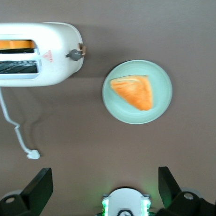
1. how far sideways is the toaster button seen at <75, 54> from the tool tip
Report lengths in mm. Tell me briefly.
Looks like 83mm left.
2. In this image, is the plate seen at <163, 80> less than 210mm from the tips of the fingers? Reply YES or NO.
NO.
3. In the wrist camera, up or down from the end effector centerline, how far is the toaster button seen at <75, 54>? Report lengths in mm. Tell me briefly.
Estimate: 128mm up.
4. How far forward until the jaws are level with the toaster button seen at <75, 54>? Report lengths in mm. Tell me briefly.
243mm in the pointing direction.
